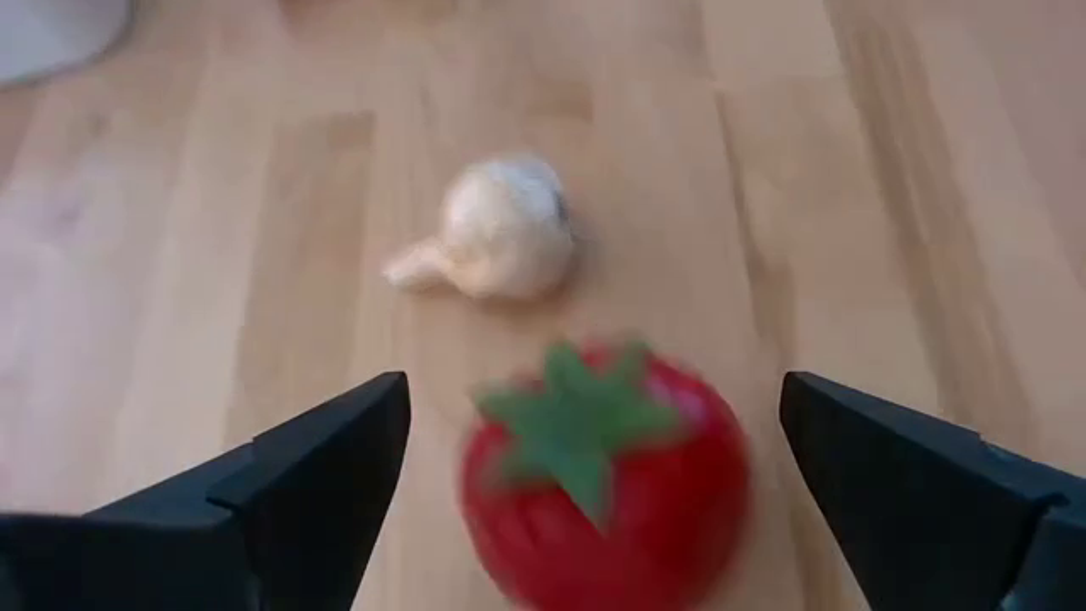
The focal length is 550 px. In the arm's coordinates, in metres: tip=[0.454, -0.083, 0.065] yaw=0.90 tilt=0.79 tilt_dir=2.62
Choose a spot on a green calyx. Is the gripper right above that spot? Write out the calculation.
Green calyx: pixel (589, 418)
Where the gripper would land: (602, 421)
Offset right in the image ≈ -0.002 m
Offset up in the image ≈ 0.001 m
Image right, in the arm's axes = (cos(yaw), sin(yaw)) = (cos(0.90), sin(0.90)) = (0.622, 0.783)
Image up, in the arm's axes = (-sin(yaw), cos(yaw)) = (-0.783, 0.622)
Move = offset right × image right + offset up × image up = -0.002 × (0.622, 0.783) + 0.001 × (-0.783, 0.622) = (-0.002, -0.001) m
Target = tip + move = (0.454, -0.083) + (-0.002, -0.001) = (0.452, -0.084) m
Distance to move = √((-0.002)² + (-0.001)²) = 0.002 m
Lined up (within 0.02 m)? 0.002 < 0.02, so yes
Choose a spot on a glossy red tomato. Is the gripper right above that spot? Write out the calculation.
Glossy red tomato: pixel (638, 566)
Where the gripper would land: (602, 421)
Offset right in the image ≈ 0.007 m
Offset up in the image ≈ -0.029 m
Image right, in the arm's axes = (cos(yaw), sin(yaw)) = (cos(0.90), sin(0.90)) = (0.622, 0.783)
Image up, in the arm's axes = (-sin(yaw), cos(yaw)) = (-0.783, 0.622)
Move = offset right × image right + offset up × image up = 0.007 × (0.622, 0.783) + (-0.029) × (-0.783, 0.622) = (0.027, -0.013) m
Target = tip + move = (0.454, -0.083) + (0.027, -0.013) = (0.481, -0.096) m
Distance to move = √(0.027² + (-0.013)²) = 0.030 m
Lined up (within 0.02 m)? 0.030 ≥ 0.02, so no
